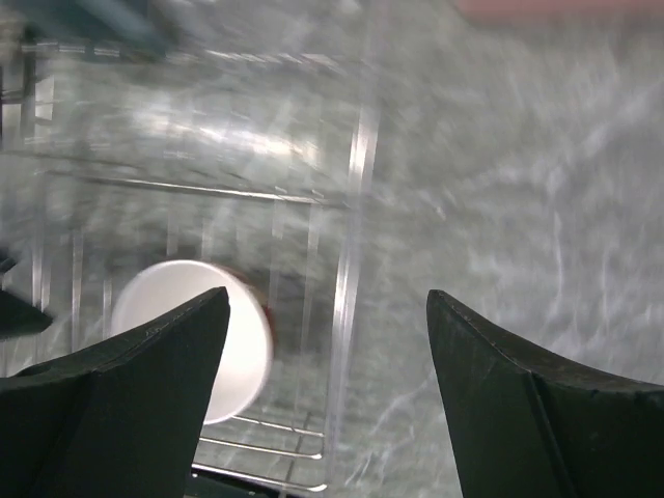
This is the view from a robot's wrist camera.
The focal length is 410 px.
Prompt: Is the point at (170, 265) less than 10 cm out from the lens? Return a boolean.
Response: false

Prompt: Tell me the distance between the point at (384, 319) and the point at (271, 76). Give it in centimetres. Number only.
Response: 22.7

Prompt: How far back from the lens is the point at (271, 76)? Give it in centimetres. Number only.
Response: 34.3

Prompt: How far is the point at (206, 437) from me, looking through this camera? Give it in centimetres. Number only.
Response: 38.4

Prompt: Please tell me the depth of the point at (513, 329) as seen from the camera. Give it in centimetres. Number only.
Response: 33.4

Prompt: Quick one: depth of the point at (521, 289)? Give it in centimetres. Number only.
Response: 33.0

